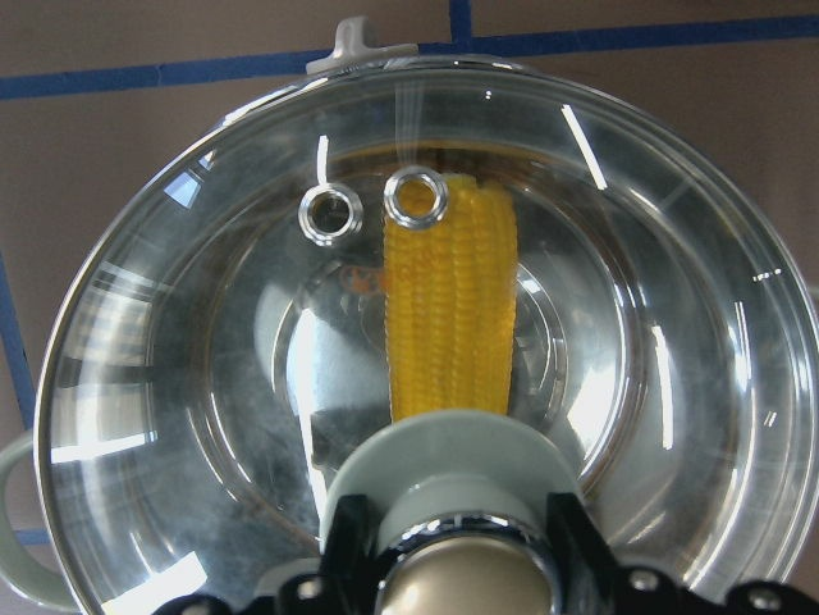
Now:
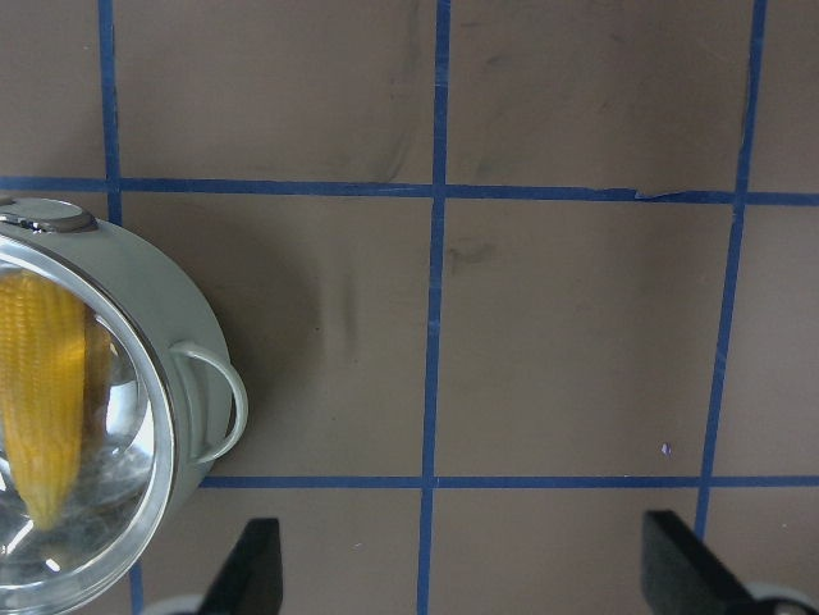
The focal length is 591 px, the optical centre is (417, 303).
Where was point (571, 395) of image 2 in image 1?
out of view
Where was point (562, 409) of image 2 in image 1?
out of view
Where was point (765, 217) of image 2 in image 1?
out of view
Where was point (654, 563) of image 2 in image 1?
on the gripper
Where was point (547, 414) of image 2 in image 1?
out of view
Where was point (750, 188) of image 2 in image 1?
out of view
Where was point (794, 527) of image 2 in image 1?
out of view
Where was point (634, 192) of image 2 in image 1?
out of view
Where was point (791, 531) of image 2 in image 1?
out of view
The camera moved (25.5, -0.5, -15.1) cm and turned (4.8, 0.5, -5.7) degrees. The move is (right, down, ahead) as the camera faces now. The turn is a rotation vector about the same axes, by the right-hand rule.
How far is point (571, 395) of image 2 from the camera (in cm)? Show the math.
Same point in image 1: out of view, so can't triangulate
Estimated depth ≈ 48.3 cm
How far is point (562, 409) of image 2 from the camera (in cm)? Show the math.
Same point in image 1: out of view, so can't triangulate
Estimated depth ≈ 48.5 cm
